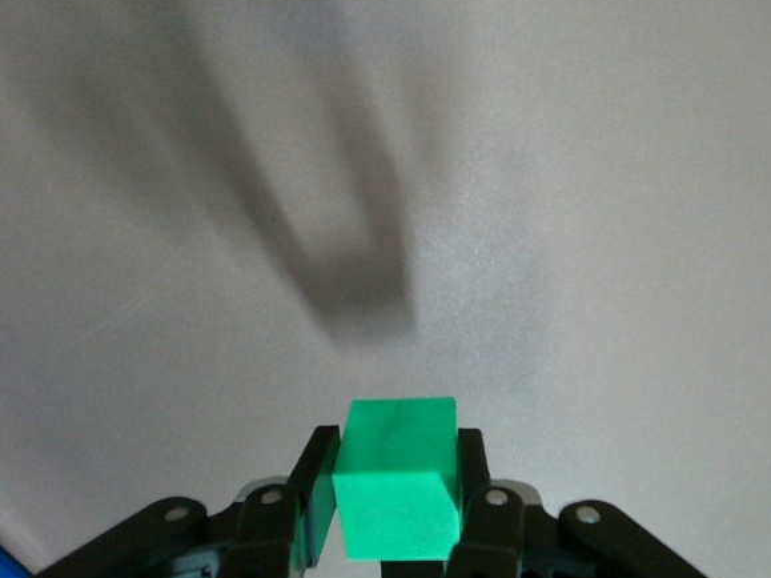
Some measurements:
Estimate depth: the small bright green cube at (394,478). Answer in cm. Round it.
Approximately 13 centimetres.
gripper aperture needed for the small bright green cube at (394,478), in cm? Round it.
3 centimetres wide.
